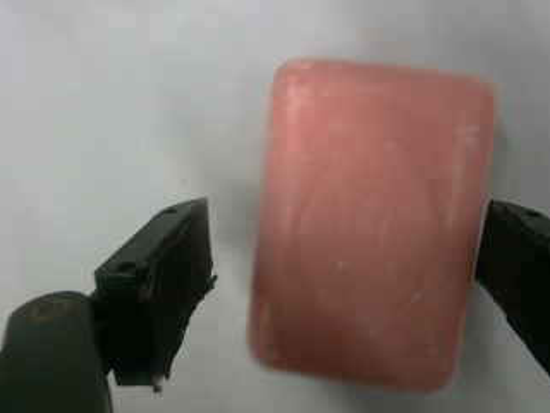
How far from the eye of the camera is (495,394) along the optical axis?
114mm

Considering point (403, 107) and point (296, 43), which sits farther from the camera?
point (296, 43)

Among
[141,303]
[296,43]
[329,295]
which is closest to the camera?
[141,303]

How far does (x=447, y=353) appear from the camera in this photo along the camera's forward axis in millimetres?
87

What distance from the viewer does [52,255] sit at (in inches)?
5.12

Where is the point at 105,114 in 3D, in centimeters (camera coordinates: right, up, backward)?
(-5.3, 2.9, -12.2)

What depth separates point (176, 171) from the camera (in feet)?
0.397

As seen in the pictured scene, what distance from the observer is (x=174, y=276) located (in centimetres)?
7.5

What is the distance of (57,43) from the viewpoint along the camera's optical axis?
122 millimetres

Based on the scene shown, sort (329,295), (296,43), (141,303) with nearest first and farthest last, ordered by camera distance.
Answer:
1. (141,303)
2. (329,295)
3. (296,43)

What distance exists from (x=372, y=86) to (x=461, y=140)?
2.4cm

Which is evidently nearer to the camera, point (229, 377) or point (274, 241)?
point (274, 241)

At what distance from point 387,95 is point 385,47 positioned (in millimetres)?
35

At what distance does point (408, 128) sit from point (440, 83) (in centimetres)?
1.3

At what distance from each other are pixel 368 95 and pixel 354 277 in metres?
0.042

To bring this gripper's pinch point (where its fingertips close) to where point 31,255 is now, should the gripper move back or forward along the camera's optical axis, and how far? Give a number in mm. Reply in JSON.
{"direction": "forward", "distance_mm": 20}

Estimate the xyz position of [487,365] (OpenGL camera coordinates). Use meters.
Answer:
(0.068, -0.051, -0.114)

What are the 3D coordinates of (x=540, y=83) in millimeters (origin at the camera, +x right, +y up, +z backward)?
(78, 36, -103)

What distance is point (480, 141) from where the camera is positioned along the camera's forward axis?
82 mm

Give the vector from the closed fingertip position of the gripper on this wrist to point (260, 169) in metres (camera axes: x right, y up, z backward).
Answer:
(-0.023, 0.018, -0.006)

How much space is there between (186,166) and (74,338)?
7.1 centimetres

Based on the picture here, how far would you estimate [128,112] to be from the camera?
121 millimetres

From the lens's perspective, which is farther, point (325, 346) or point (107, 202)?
point (107, 202)

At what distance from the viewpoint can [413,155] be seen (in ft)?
0.270

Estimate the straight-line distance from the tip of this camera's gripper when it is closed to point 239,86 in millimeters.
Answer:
52

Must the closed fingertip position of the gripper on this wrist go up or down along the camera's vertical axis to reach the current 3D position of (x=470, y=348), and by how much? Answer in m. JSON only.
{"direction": "down", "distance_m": 0.039}

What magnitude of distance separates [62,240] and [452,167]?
0.121 meters
